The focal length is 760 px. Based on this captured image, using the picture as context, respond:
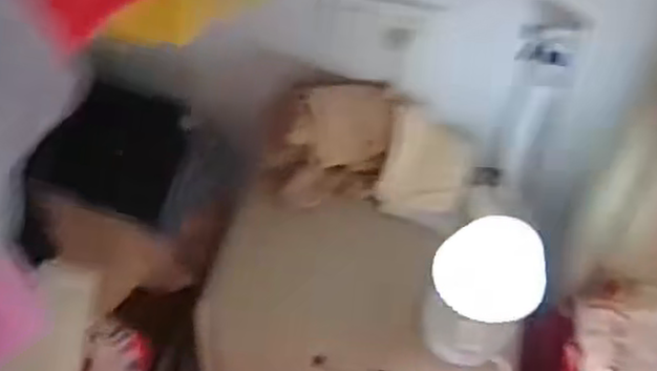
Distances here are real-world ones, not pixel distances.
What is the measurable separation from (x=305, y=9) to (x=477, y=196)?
1.418 feet

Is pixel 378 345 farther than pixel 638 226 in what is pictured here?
Yes

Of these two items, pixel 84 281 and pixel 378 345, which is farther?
pixel 378 345

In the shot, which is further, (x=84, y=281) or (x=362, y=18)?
(x=362, y=18)

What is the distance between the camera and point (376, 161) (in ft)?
3.966

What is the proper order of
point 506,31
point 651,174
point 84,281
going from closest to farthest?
1. point 651,174
2. point 84,281
3. point 506,31

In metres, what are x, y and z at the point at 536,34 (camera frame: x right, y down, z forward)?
(0.303, -0.220, 1.109)

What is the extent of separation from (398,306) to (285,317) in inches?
7.40

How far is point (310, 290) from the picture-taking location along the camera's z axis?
4.148 feet

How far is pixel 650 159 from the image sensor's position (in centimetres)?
101.5

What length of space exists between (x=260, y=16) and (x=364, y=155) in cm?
29.3

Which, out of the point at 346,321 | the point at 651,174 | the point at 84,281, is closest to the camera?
the point at 651,174

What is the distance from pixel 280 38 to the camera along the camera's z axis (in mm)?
1314

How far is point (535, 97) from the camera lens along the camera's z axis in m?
1.162

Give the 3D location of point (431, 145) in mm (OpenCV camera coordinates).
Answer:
(164, -63, 1212)

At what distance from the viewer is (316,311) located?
1269mm

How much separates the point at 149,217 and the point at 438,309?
0.468m

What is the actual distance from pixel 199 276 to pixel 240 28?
0.412 metres

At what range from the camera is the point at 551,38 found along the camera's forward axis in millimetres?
1091

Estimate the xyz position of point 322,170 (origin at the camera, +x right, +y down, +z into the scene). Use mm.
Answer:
(-9, -23, 1222)

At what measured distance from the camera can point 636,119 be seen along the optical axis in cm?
101.2

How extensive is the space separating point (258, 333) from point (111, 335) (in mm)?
240

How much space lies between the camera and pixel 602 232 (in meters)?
1.097
